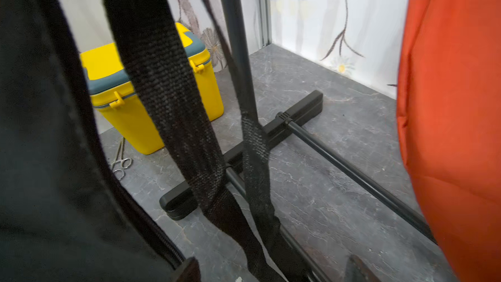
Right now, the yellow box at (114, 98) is 35.9 centimeters from the gripper tips.
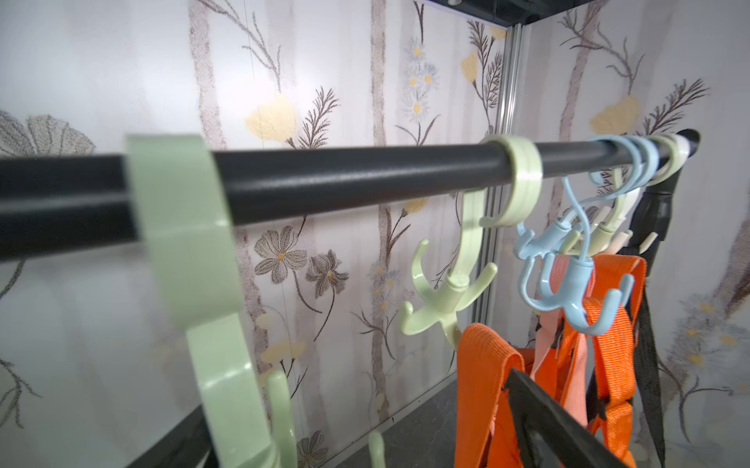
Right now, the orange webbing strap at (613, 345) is 19.7 centimeters from the gripper tips.
